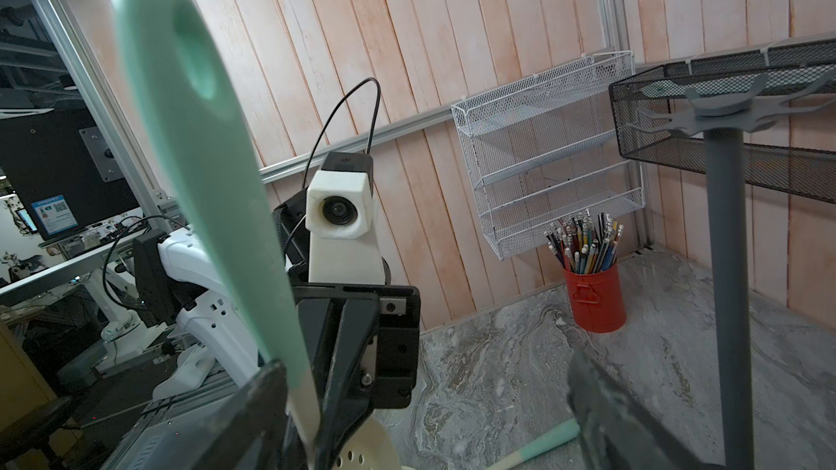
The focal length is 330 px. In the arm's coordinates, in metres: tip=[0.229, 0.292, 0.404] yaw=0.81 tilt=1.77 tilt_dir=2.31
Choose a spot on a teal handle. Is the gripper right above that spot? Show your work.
Teal handle: pixel (177, 75)
Spot straight below the gripper: below the picture
Offset right in the picture ≈ -0.021 m
Offset up in the picture ≈ -0.020 m, after correcting for the viewing angle (in raw pixels, the point is above the landing spot)
Picture right, in the arm's axes = (cos(yaw), sin(yaw)) = (cos(0.81), sin(0.81)) = (0.689, 0.724)
Picture up, in the arm's axes = (-sin(yaw), cos(yaw)) = (-0.724, 0.689)
Move = offset right × picture right + offset up × picture up = -0.021 × (0.689, 0.724) + (-0.020) × (-0.724, 0.689) = (0.000, -0.029) m
Goal = tip + move = (0.229, 0.292) + (0.000, -0.029) = (0.229, 0.263) m
Length of the move = √(0.000² + (-0.029)²) = 0.029 m
Lined up (within 0.02 m)? 0.029 ≥ 0.02, so no
